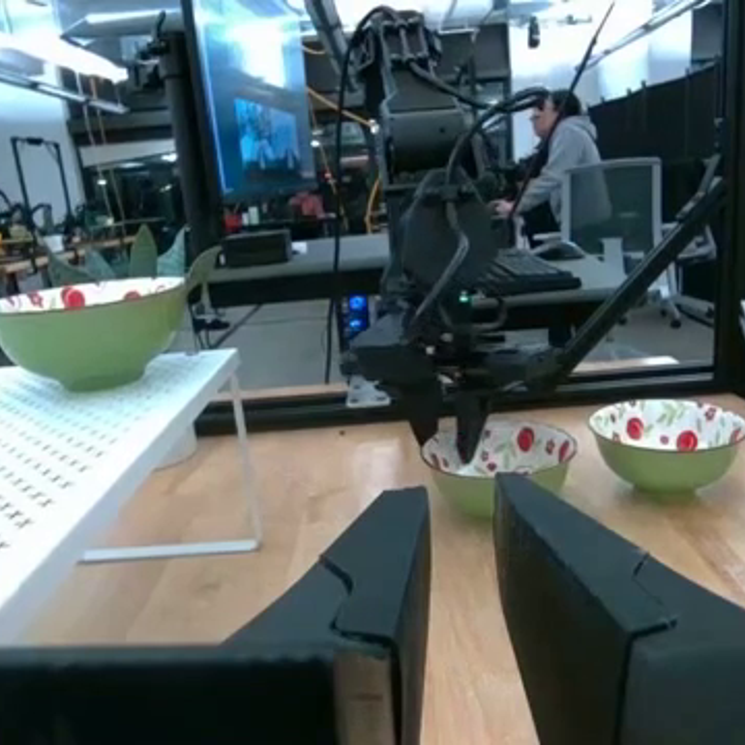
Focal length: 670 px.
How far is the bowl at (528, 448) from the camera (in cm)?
53.0
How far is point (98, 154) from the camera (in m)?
4.444
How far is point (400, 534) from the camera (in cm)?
8.2
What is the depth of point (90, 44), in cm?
406.4
